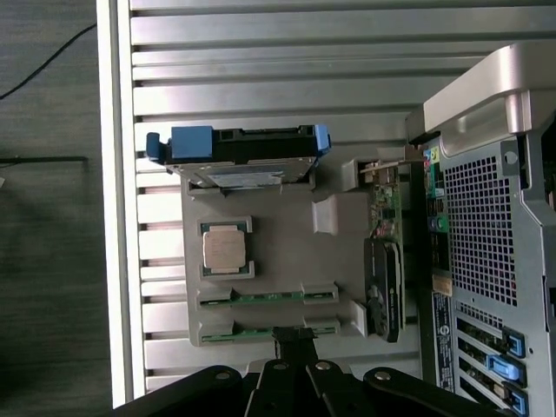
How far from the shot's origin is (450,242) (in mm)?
324

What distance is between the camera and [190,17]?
38.4 cm

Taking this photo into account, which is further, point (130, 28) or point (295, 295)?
point (130, 28)

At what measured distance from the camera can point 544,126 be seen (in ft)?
0.77

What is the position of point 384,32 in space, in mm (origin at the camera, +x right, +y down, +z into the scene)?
(124, -208, 391)

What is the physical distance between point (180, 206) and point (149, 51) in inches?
7.04

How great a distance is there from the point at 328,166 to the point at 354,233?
0.15m

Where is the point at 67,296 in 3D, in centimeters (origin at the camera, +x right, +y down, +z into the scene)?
(-74.3, 29.8, 119.9)

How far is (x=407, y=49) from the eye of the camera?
1.286 ft

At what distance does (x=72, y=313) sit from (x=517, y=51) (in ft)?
4.57

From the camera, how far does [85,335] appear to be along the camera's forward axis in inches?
46.95

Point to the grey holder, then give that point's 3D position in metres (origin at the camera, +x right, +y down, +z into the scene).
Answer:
[278,253], at (0.001, 0.044, 0.370)

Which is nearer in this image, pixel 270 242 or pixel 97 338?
pixel 270 242

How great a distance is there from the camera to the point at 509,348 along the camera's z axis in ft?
0.81

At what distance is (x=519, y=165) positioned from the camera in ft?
0.76

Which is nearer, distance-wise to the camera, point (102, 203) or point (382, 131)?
point (382, 131)

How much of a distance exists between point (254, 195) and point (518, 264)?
0.795 feet

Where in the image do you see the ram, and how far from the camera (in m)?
(251,329), 0.368 m

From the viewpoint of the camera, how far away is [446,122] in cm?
30.0
